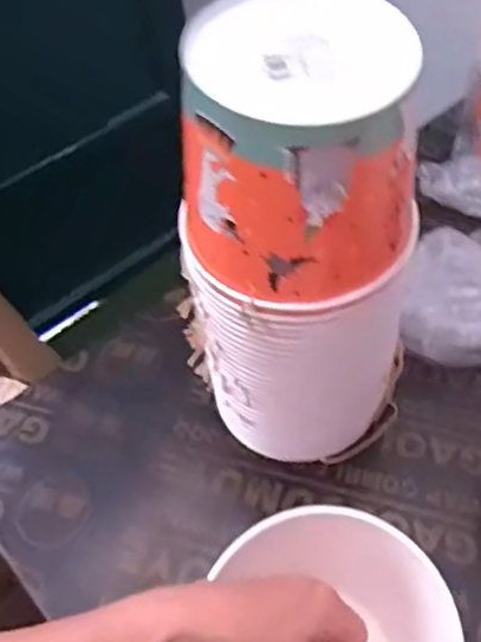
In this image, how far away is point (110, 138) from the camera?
158.4 centimetres

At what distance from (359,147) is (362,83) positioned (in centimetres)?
3.4

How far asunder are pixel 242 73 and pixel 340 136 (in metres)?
0.067

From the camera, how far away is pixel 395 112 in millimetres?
362

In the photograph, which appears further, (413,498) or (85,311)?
(85,311)

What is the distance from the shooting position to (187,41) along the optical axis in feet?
1.268

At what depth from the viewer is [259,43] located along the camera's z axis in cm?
39.6

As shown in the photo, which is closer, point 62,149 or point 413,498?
point 413,498

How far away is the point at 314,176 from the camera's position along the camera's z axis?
367mm

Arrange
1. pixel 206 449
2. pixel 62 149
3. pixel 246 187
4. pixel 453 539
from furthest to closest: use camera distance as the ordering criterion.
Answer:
pixel 62 149 > pixel 206 449 > pixel 453 539 > pixel 246 187

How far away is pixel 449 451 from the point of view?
24.48 inches

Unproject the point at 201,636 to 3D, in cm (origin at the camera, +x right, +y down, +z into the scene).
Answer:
(-2.0, 16.2, 35.8)

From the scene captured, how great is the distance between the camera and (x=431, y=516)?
0.587 metres

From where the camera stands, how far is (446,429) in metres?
0.636

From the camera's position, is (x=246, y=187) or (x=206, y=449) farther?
(x=206, y=449)

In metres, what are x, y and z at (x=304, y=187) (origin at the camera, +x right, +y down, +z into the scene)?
(0.035, -0.072, 0.372)

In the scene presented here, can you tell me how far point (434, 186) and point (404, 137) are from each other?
1.372 feet

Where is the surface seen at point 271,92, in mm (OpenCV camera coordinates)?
(17, -121, 369)

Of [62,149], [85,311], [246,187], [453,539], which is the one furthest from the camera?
[85,311]

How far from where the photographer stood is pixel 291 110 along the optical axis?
359 millimetres

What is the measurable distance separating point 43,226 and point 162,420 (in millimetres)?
1062

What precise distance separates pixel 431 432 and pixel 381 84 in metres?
0.370

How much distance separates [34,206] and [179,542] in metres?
1.143
